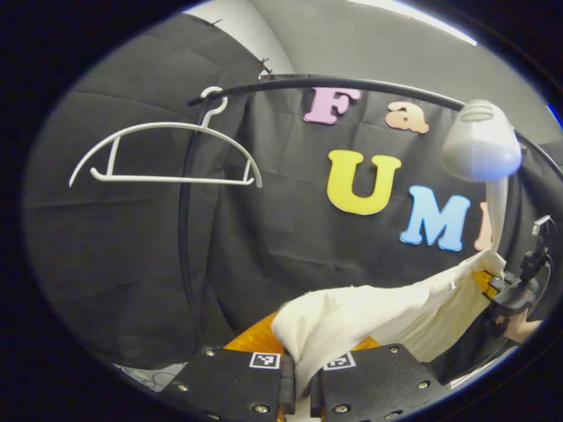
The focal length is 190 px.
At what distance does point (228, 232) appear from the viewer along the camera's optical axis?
0.904 m

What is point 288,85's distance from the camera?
0.210m

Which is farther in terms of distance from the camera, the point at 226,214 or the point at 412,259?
the point at 226,214

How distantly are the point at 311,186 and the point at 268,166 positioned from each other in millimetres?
241

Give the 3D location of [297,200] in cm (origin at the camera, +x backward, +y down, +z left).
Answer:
(-85.3, -5.3, -7.3)

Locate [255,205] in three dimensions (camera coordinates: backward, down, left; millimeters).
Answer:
(-884, -30, 122)

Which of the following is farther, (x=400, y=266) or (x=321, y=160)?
(x=321, y=160)

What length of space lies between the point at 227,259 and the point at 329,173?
692 mm

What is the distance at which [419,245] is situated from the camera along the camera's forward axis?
670 millimetres

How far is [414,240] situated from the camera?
688 mm

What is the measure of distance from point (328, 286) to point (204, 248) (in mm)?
630

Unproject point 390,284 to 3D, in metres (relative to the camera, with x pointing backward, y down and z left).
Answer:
(-0.689, 0.385, -0.489)

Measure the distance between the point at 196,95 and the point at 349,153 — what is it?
80.8 centimetres

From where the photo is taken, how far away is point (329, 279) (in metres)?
0.780

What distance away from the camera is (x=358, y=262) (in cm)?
76.2

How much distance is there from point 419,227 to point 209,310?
3.882 feet

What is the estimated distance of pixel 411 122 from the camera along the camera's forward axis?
0.710m

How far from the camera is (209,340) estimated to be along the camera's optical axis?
0.789 m

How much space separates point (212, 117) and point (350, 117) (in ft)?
2.348

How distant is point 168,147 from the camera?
24.29 inches
